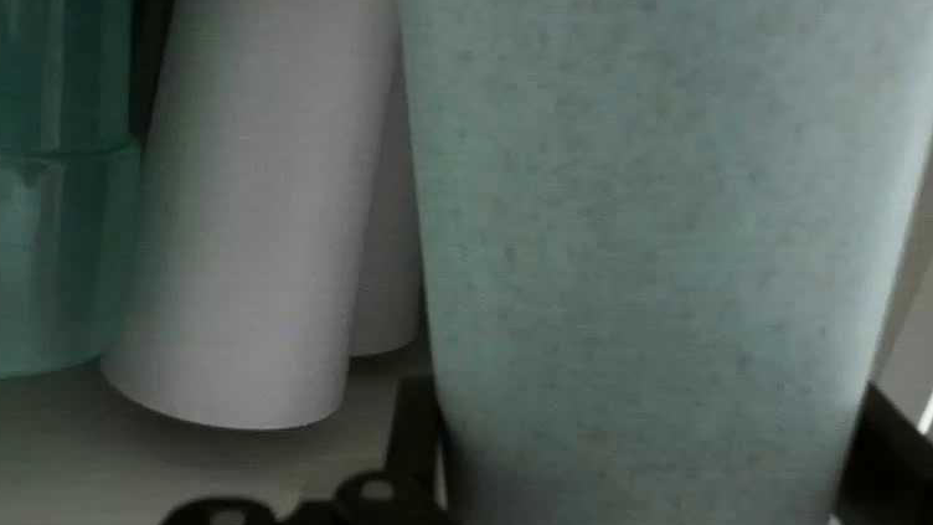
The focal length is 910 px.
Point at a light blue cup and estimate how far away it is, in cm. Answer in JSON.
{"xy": [686, 14], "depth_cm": 10.0}
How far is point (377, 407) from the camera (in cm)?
37.1
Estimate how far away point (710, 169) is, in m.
0.11
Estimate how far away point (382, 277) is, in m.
0.34
